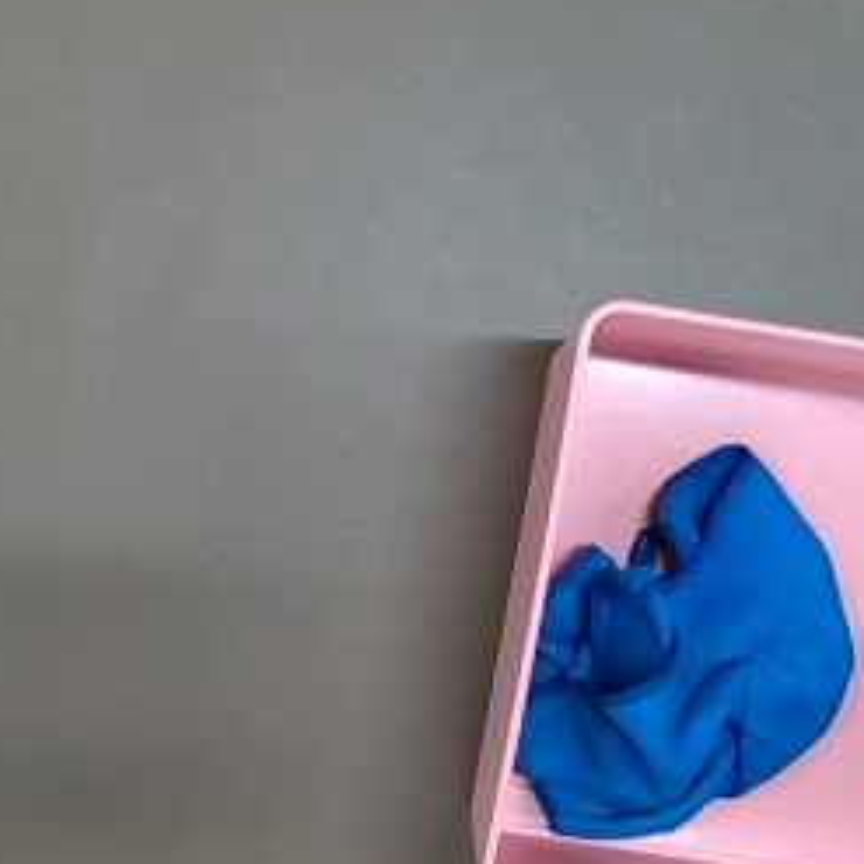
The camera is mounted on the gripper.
### Depth to the cloth, please. Roughly is fine. Tell me briefly.
It's roughly 23 inches from the lens.

### How wide should I open the fingers to get around the cloth? Roughly is fine. Tell me briefly.
Roughly 6 inches.

